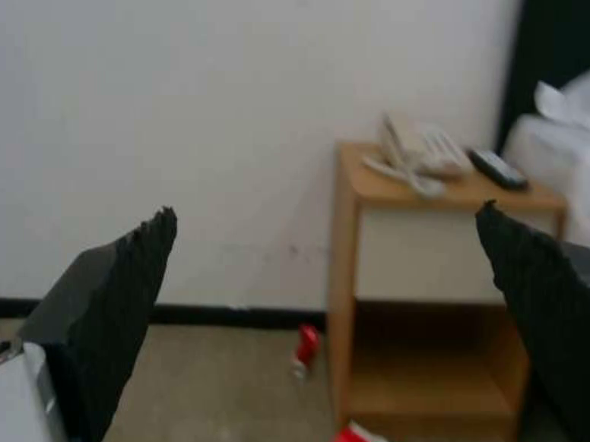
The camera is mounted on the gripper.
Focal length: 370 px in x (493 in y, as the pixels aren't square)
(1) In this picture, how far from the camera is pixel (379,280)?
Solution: Pixel (379,280) appears at a camera distance of 29.0 inches.
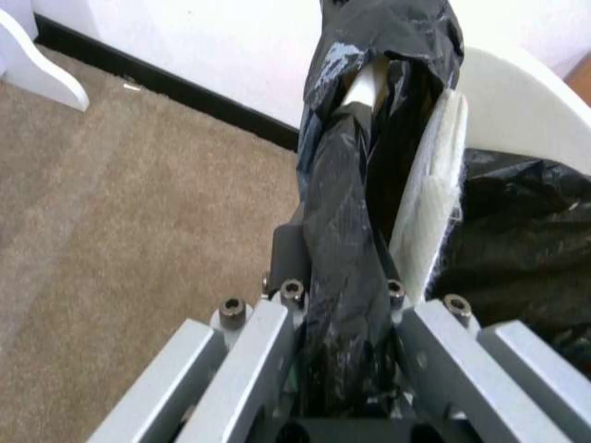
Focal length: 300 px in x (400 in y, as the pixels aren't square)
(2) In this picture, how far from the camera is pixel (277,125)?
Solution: Pixel (277,125) appears at a camera distance of 29.4 inches.
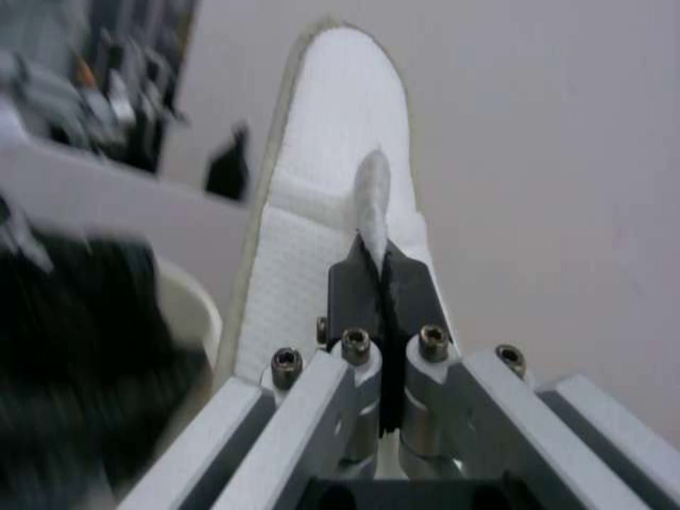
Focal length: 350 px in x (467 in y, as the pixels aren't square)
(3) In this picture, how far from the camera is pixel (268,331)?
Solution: Pixel (268,331) appears at a camera distance of 5.9 inches.
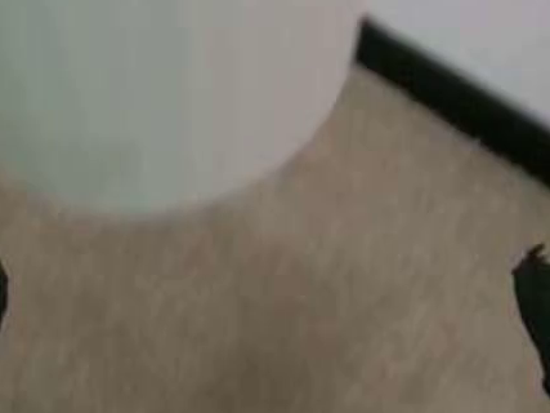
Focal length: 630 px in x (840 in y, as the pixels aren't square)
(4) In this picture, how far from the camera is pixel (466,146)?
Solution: Pixel (466,146) appears at a camera distance of 31.3 inches.
